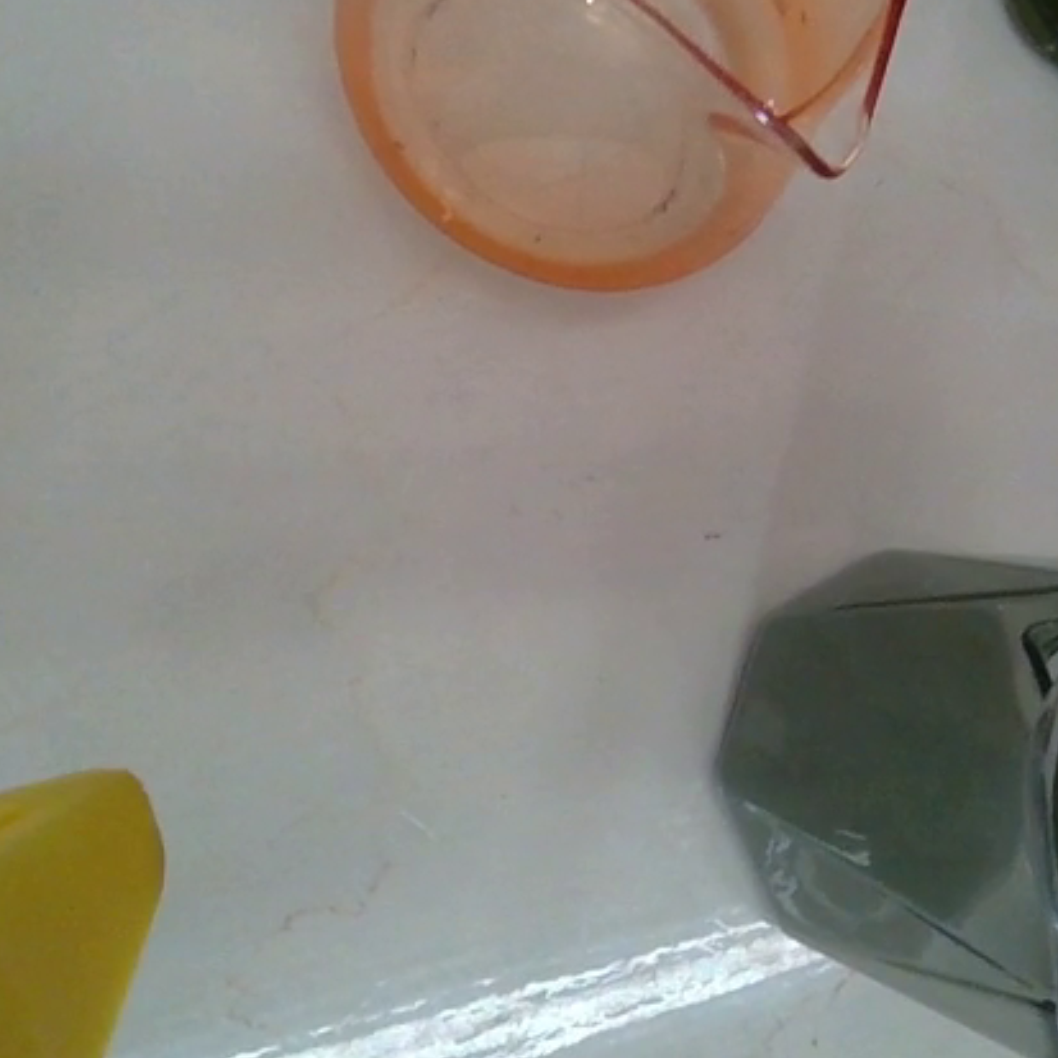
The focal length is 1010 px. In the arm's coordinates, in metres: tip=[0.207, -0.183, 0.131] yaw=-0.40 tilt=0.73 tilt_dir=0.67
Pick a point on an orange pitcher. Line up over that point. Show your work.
Orange pitcher: at (603, 34)
Going straight down, the gripper lands at: (426, 721)
Offset right in the picture ≈ 0.036 m
Offset up in the picture ≈ 0.155 m
Picture right, in the arm's axes = (cos(yaw), sin(yaw)) = (cos(-0.40), sin(-0.40)) = (0.921, -0.389)
Picture up, in the arm's axes = (-sin(yaw), cos(yaw)) = (0.389, 0.921)
Move = offset right × picture right + offset up × picture up = 0.036 × (0.921, -0.389) + 0.155 × (0.389, 0.921) = (0.093, 0.129) m
Target = tip + move = (0.207, -0.183) + (0.093, 0.129) = (0.300, -0.054) m
Distance to move = √(0.093² + 0.129²) = 0.159 m
Lined up already (within 0.02 m)? 0.159 ≥ 0.02, so no
